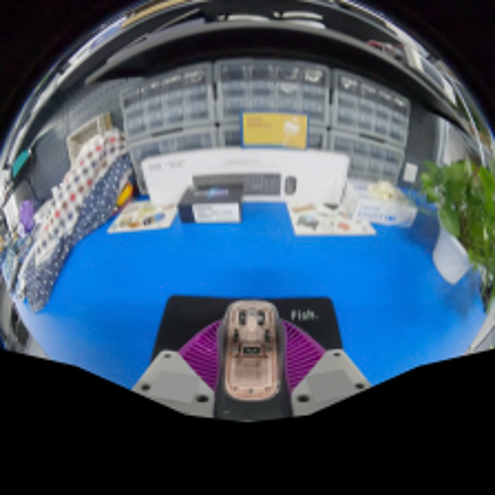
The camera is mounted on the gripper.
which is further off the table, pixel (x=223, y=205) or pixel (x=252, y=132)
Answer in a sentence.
The one that's higher is pixel (x=252, y=132).
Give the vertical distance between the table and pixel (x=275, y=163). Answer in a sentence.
Measured up from the table, pixel (x=275, y=163) is at 0.110m.
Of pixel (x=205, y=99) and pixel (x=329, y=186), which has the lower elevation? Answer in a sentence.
The one that's lower is pixel (x=329, y=186).
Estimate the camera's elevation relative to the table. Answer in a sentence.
The camera is 0.256m above the table.
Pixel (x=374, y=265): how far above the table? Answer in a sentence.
Relative to the table, the height of pixel (x=374, y=265) is 0.000m.
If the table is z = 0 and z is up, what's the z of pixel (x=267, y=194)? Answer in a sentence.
Relative to the table, the height of pixel (x=267, y=194) is 0.025m.
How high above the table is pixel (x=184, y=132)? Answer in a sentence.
Measured up from the table, pixel (x=184, y=132) is at 0.194m.
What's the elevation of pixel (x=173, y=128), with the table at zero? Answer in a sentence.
Measured up from the table, pixel (x=173, y=128) is at 0.212m.
